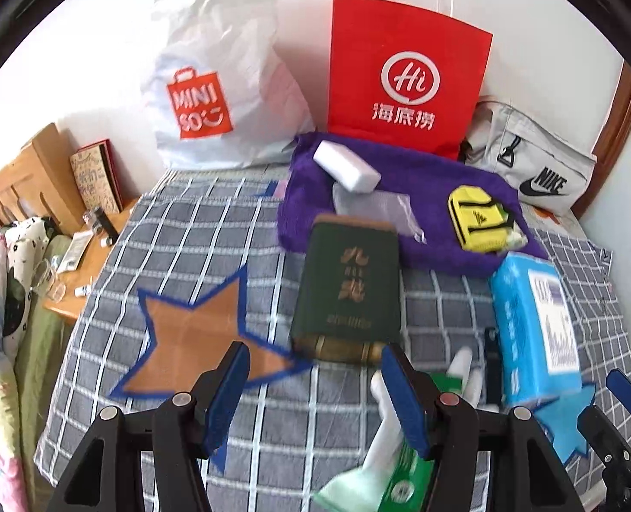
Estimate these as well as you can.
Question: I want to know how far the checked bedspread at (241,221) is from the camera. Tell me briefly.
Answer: The checked bedspread at (241,221) sits about 0.316m away.

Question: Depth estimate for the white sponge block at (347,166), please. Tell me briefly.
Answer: Around 0.318m.

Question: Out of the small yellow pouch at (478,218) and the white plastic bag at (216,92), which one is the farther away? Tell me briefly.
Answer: That would be the small yellow pouch.

